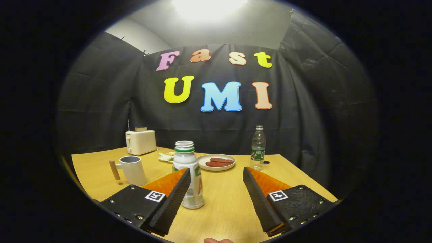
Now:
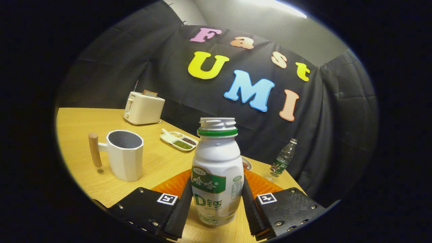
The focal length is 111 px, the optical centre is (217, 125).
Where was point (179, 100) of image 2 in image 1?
[166, 127]
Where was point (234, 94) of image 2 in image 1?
[209, 106]
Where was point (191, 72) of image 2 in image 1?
[168, 100]
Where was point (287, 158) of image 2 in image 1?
[261, 144]
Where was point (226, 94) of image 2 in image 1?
[202, 108]
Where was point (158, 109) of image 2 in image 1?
[152, 139]
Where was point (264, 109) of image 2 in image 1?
[239, 108]
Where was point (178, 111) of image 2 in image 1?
[169, 136]
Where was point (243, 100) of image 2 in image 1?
[218, 108]
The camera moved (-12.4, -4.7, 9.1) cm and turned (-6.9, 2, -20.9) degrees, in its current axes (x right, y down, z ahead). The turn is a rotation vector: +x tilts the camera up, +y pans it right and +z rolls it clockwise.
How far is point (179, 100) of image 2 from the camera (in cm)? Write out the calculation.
Same point in image 1: (166, 127)
Lens distortion: too large to triangulate
Depth by eye ~ 74.7 cm
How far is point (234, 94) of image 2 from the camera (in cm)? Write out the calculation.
Same point in image 1: (209, 106)
Lens distortion: too large to triangulate
Depth by eye ~ 70.8 cm
